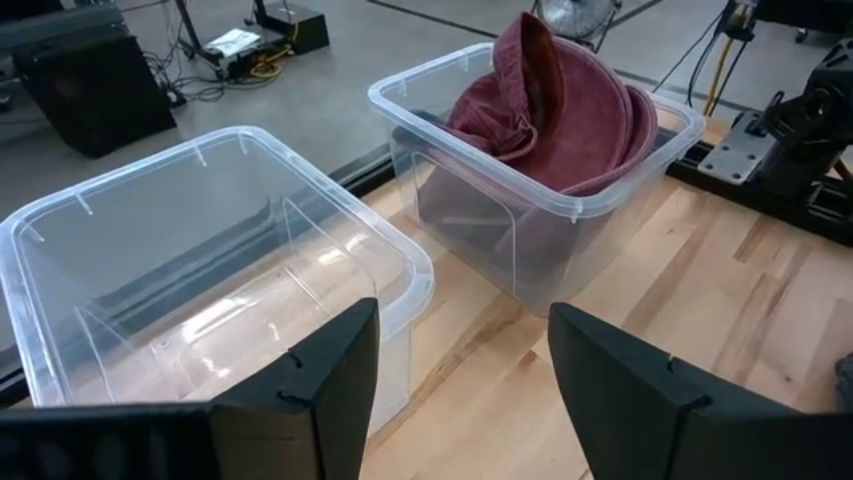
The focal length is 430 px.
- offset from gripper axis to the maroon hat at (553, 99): Right by 0.101 metres, then up by 0.045 metres
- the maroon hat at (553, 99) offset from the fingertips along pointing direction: 0.318 metres
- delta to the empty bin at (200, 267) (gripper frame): Left by 0.232 metres, then down by 0.106 metres, then forward by 0.282 metres
